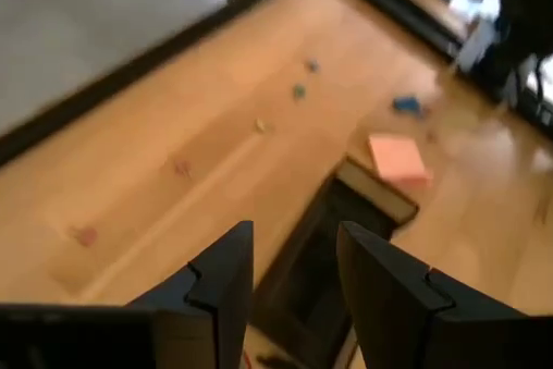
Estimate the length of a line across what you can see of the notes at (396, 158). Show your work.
Physical size ≈ 8.7 cm
Edge pixels: (385, 134), (412, 190)
Size in the image = √((412 - 385)² + (190 - 134)²) = 62 px
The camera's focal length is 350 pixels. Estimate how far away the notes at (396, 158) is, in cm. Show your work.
Depth = focal length × physical size / size in the image = 350 × 8.7 / 62 = 49.1 cm
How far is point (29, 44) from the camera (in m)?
1.431
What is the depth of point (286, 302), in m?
0.360
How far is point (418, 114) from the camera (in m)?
0.550
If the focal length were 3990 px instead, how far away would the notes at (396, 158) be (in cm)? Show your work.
Depth = focal length × physical size / size in the image = 3990 × 8.7 / 62 = 559.9 cm
